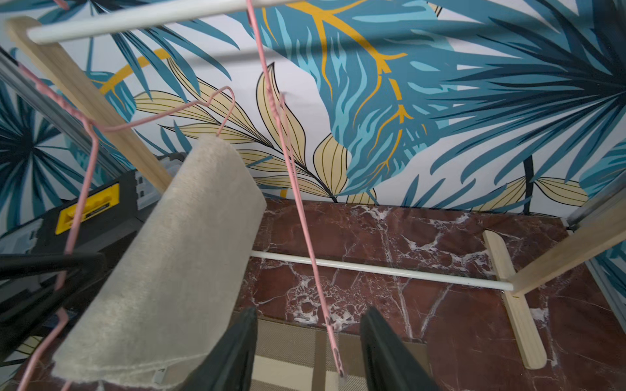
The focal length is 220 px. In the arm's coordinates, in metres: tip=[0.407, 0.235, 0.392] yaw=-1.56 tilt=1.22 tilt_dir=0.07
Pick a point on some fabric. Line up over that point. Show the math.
Fabric: at (153, 323)
Where the gripper would land: (343, 389)
Offset right in the picture ≈ -0.193 m
Offset up in the picture ≈ 0.037 m
Picture right, in the arm's axes = (cos(yaw), sin(yaw)) = (cos(-1.56), sin(-1.56)) = (0.011, -1.000)
Picture up, in the arm's axes = (-sin(yaw), cos(yaw)) = (1.000, 0.011)
Move = offset right × picture right + offset up × picture up = -0.193 × (0.011, -1.000) + 0.037 × (1.000, 0.011) = (0.035, 0.193) m
New position = tip + move = (0.407, 0.235) + (0.035, 0.193) = (0.442, 0.428) m
Length of the move = √(0.035² + 0.193²) = 0.196 m
Lined up before moving (within 0.02 m)? 0.196 ≥ 0.02, so no
